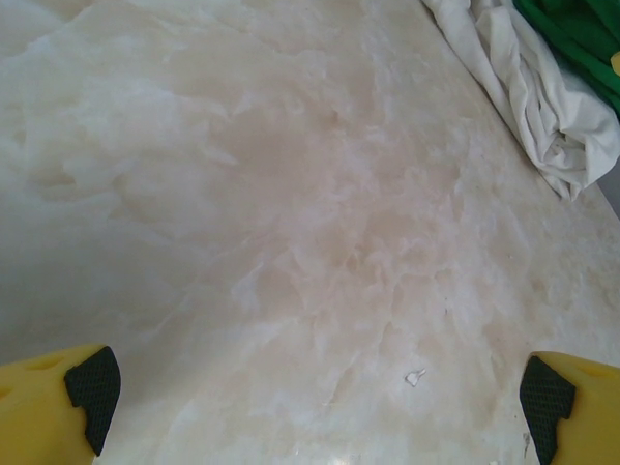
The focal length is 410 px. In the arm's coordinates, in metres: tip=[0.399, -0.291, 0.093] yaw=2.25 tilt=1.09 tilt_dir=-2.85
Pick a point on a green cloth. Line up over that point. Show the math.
Green cloth: pixel (572, 4)
Spot straight below the gripper: (197, 394)
Gap right in the image ≈ 0.237 m
Gap up in the image ≈ 0.309 m
Image right, in the arm's axes = (cos(yaw), sin(yaw)) = (cos(2.25), sin(2.25)) = (-0.628, 0.778)
Image up, in the arm's axes = (-sin(yaw), cos(yaw)) = (-0.778, -0.628)
Move = gap right × image right + gap up × image up = 0.237 × (-0.628, 0.778) + 0.309 × (-0.778, -0.628) = (-0.389, -0.010) m
New position = tip + move = (0.399, -0.291) + (-0.389, -0.010) = (0.010, -0.301) m
Length of the move = √((-0.389)² + (-0.010)²) = 0.389 m
Already lined up (within 0.02 m)? 0.389 ≥ 0.02, so no
